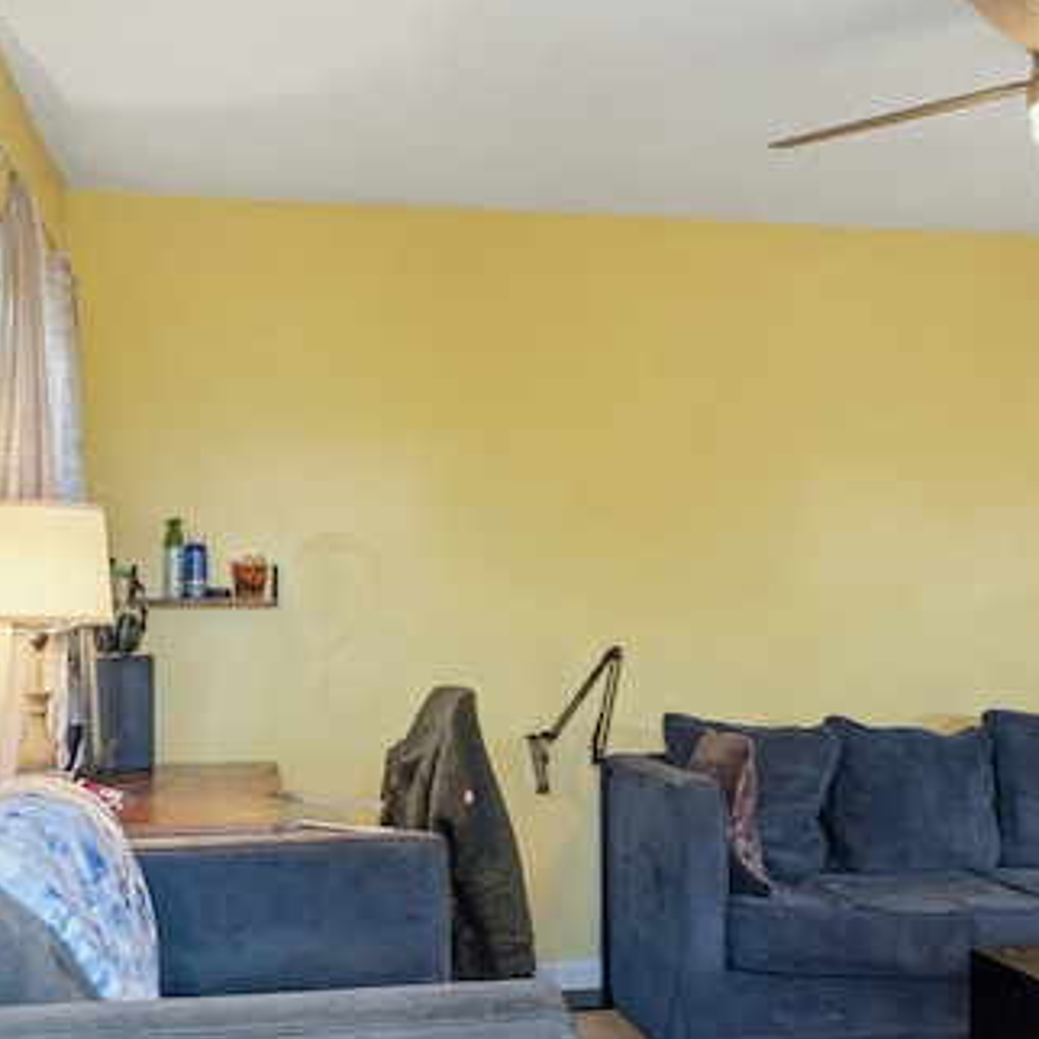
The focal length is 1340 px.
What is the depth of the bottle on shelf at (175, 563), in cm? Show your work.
Opposite edges: (174, 516), (172, 599)
Real span: about 25.7 cm
Span in the image = sqrt((174 - 172)^2 + (599 - 516)^2) = 83 px
Distance = focal length * real span / span in the image = 1340 * 25.7 / 83 = 414.9 cm
